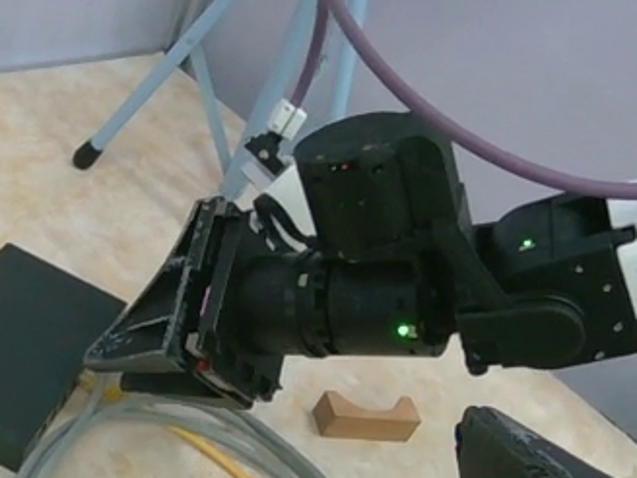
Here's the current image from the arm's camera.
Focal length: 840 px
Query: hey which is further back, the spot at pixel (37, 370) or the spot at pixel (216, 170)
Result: spot at pixel (216, 170)
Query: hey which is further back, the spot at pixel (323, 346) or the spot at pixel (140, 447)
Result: spot at pixel (140, 447)
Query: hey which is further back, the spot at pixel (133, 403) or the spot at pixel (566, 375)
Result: spot at pixel (566, 375)
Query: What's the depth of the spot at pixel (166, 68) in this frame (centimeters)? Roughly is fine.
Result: 71
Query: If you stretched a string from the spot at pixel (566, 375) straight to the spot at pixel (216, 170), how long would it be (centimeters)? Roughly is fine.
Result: 41
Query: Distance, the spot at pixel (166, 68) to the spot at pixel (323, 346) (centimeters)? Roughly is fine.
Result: 36
